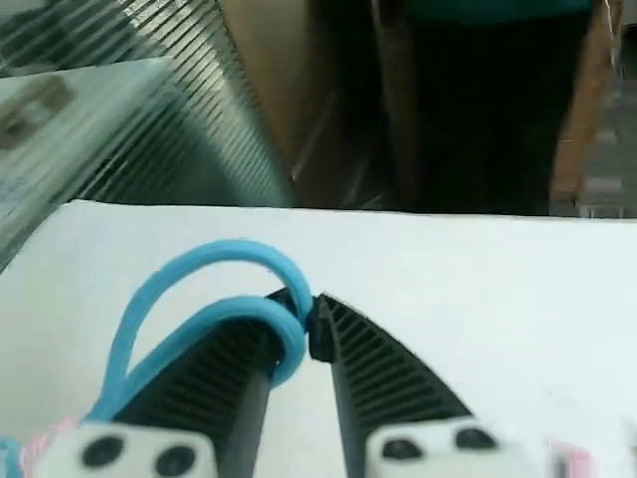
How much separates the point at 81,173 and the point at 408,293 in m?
0.66

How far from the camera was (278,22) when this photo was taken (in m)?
1.33

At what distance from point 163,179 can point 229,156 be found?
0.770 ft

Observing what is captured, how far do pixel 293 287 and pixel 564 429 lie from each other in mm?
298

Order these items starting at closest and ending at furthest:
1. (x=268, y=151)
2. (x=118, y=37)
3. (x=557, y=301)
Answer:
(x=557, y=301) → (x=118, y=37) → (x=268, y=151)

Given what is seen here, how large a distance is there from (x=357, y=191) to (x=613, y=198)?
87.0 cm

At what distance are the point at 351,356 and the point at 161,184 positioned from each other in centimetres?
96.9

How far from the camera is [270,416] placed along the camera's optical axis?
1.298 feet

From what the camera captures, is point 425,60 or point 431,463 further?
point 425,60

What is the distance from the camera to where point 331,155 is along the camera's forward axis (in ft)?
5.70

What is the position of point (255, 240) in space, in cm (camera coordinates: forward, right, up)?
(55.2, -8.9, -0.1)

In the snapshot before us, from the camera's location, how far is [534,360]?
36.9 cm

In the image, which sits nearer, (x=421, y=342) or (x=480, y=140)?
(x=421, y=342)

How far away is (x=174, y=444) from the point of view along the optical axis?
0.07 m

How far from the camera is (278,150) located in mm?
1387

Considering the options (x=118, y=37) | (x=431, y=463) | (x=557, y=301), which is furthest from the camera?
(x=118, y=37)

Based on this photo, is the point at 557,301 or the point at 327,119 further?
the point at 327,119

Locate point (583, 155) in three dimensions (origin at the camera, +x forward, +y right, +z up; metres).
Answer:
(1.344, 0.763, 0.249)

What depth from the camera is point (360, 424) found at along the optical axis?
8.5 centimetres

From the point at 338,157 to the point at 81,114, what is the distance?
111.4 cm

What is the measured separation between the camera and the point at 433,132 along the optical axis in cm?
113.4

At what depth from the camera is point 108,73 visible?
0.85 meters

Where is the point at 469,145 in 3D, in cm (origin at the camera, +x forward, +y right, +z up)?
(113.5, 35.7, 23.6)
